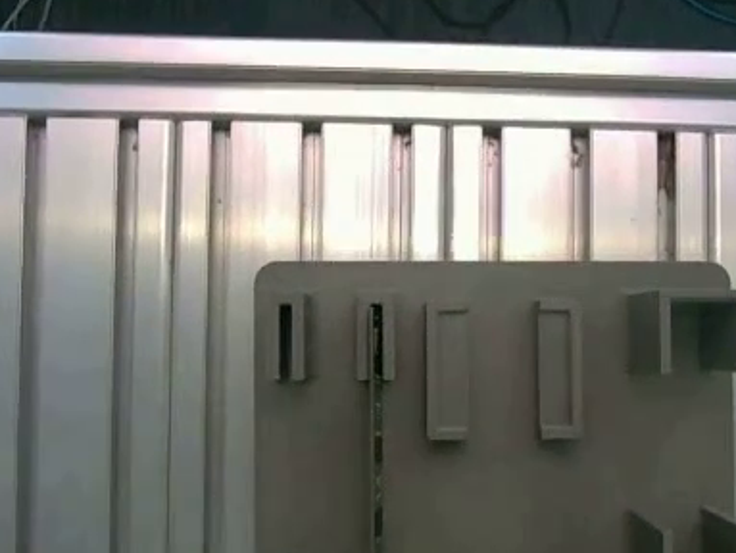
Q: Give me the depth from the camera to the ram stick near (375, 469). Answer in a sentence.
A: From the lens, the ram stick near (375, 469) is about 0.32 metres away.
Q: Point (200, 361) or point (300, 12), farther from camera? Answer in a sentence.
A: Between point (200, 361) and point (300, 12), the more distant from the lens is point (300, 12).
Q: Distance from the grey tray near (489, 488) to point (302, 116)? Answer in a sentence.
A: Between point (302, 116) and the grey tray near (489, 488), the distance is 0.18 metres.
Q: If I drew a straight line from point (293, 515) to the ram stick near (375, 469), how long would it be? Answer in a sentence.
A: Point (293, 515) and the ram stick near (375, 469) sit about 0.04 metres from each other.
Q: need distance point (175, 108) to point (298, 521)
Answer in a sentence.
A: The vector from point (175, 108) to point (298, 521) has a length of 0.19 metres.
